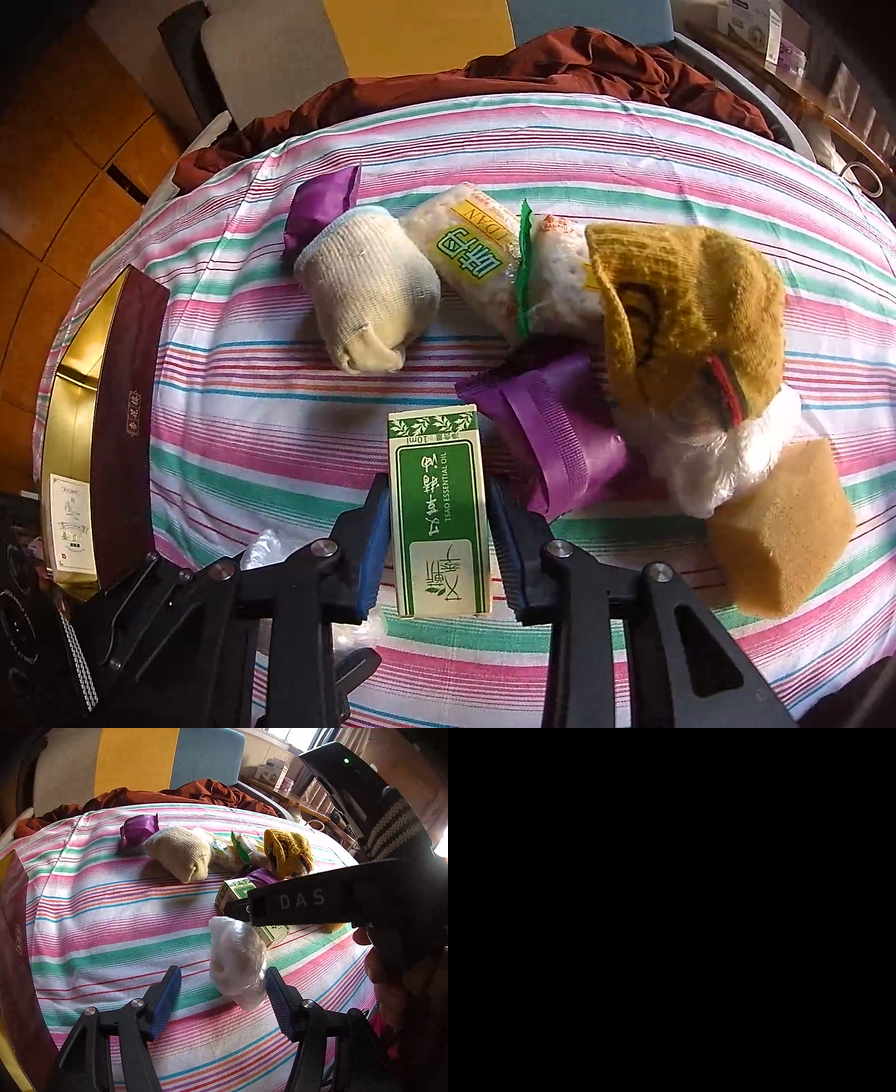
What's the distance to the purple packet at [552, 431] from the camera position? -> Around 10.6 centimetres
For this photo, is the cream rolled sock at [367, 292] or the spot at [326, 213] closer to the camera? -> The cream rolled sock at [367, 292]
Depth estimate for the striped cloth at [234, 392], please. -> Around 17.5 centimetres
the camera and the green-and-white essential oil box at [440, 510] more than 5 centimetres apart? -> Yes
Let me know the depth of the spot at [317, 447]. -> Around 15.3 centimetres
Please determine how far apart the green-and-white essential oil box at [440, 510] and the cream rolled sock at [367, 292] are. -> Around 8.1 centimetres
